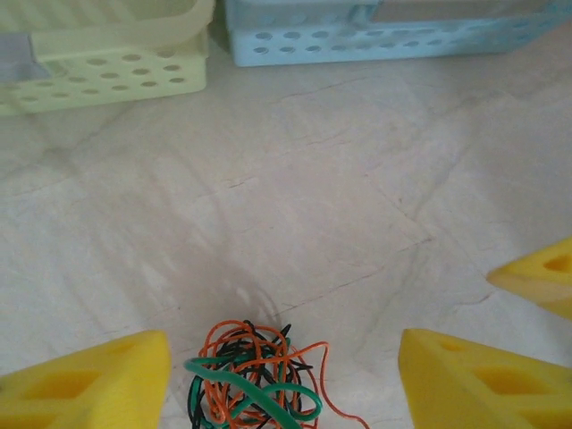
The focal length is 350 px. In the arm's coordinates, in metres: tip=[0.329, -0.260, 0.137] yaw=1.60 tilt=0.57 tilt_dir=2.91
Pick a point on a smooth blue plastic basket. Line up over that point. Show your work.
Smooth blue plastic basket: at (287, 31)
Spot straight below the gripper: (250, 294)
Offset right in the image ~ 0.013 m
Offset up in the image ~ 0.132 m
Image right, in the arm's axes = (cos(yaw), sin(yaw)) = (cos(1.60), sin(1.60)) = (-0.029, 1.000)
Image up, in the arm's axes = (-sin(yaw), cos(yaw)) = (-1.000, -0.029)
Move = offset right * image right + offset up * image up = 0.013 * (-0.029, 1.000) + 0.132 * (-1.000, -0.029) = (-0.132, 0.009) m
New position = tip + move = (0.329, -0.260) + (-0.132, 0.009) = (0.197, -0.251) m
Length of the move = sqrt((-0.132)**2 + 0.009**2) = 0.132 m
Lined up to begin with (within 0.02 m)? 0.132 >= 0.02, so no
